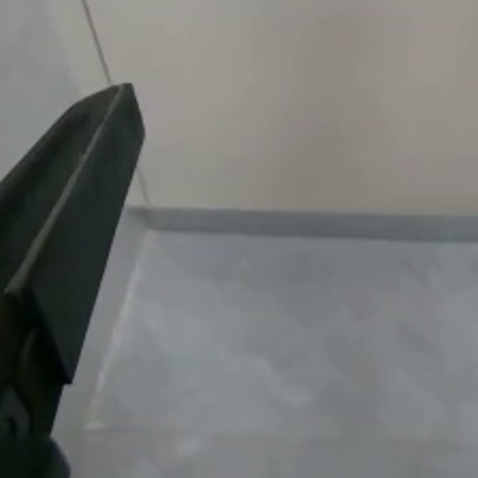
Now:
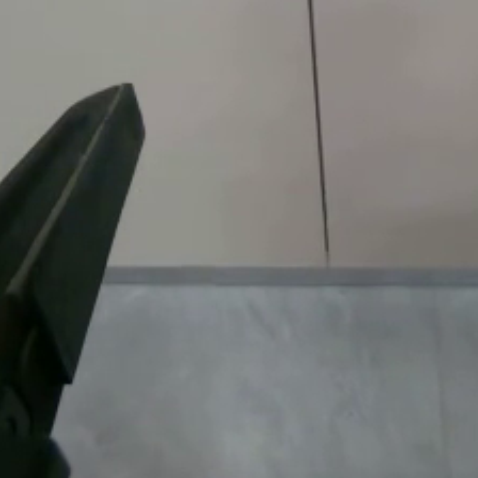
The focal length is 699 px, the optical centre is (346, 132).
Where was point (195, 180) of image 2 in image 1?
[388, 120]
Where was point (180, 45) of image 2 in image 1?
out of view
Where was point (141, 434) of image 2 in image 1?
[315, 358]
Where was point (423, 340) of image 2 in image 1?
out of view
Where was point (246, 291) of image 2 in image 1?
[390, 237]
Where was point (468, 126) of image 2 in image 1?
out of view
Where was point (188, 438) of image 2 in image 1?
[359, 362]
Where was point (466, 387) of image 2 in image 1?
out of view
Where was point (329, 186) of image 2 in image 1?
out of view
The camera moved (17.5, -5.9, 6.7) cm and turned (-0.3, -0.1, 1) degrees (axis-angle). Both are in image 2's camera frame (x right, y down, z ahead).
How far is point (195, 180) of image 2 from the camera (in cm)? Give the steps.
Same point in image 1: (388, 120)
Lens distortion: small
Corrected for the turn = (388, 120) rotated by (0.3, 0.1, -1) degrees = (389, 116)
Parallax in x = 389 − 195 = 194 px
Pixels from centre = 389 − 346 = 43 px
Depth = (focal length × move right − pixels from centre × move ahead) ÷ parallax = (699 × 17.5 − 43 × 6.7) ÷ 194 = (12232.5 − 288.1) ÷ 194 = 11944.4 ÷ 194 = 61.6 cm
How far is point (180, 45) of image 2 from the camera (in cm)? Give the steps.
Same point in image 1: out of view, so can't triangulate
Estimated depth ≈ 51.4 cm
